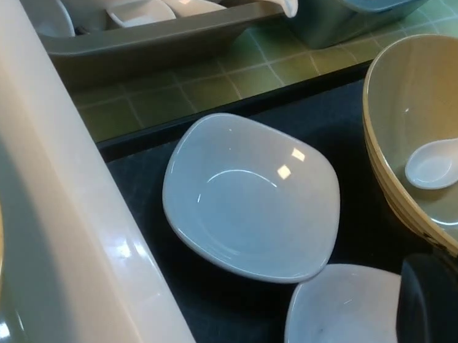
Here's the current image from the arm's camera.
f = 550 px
Q1. Someone directly behind the camera, looking where it looks, wants to face the spoon seen at (149,11). Should they turn left or right?
A1. left

Q2. As a diptych made by cutting this image in two, which panel shows the spoon seen at (149,11), right or left?
A2. left

